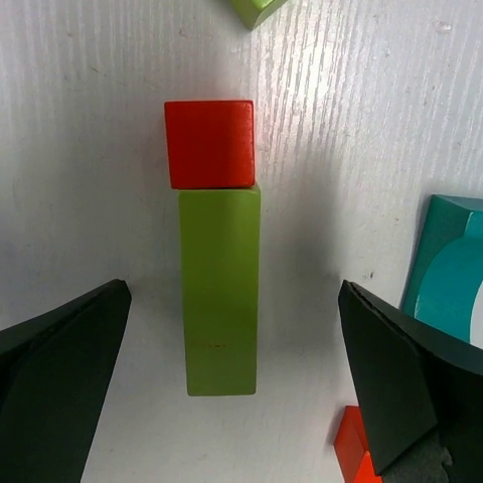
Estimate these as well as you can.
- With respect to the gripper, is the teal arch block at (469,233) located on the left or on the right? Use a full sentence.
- To reach the teal arch block at (469,233), the hand has to go right.
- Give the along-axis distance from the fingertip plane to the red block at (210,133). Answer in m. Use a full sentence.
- The fingertips would come level with the red block at (210,133) after a forward move of 0.014 meters.
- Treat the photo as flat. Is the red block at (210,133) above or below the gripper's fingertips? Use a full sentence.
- In the photo, the red block at (210,133) is above the gripper's fingertips.
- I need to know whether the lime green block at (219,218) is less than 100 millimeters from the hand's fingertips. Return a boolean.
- true
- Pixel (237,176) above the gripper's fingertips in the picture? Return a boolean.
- True.
